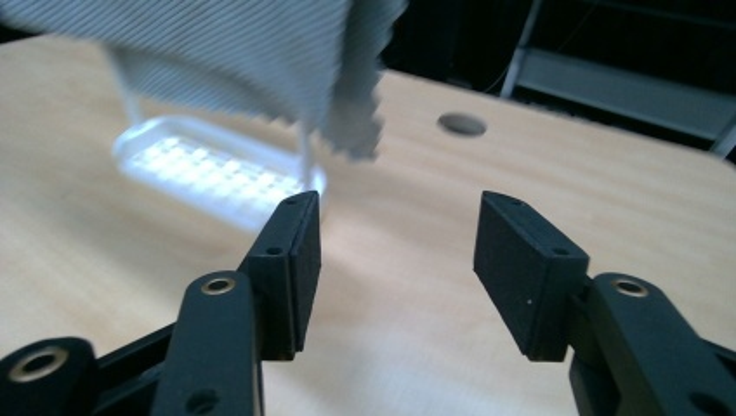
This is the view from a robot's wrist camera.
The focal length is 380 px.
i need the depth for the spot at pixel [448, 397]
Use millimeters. approximately 177 millimeters
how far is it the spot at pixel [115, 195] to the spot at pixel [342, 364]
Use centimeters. approximately 20.8 centimeters
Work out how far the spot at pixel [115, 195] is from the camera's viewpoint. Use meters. approximately 0.269 meters
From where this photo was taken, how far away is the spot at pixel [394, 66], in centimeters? approximately 200.2 centimeters
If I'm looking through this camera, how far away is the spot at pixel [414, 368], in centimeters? approximately 18.7 centimeters
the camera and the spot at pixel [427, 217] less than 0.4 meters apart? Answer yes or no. yes
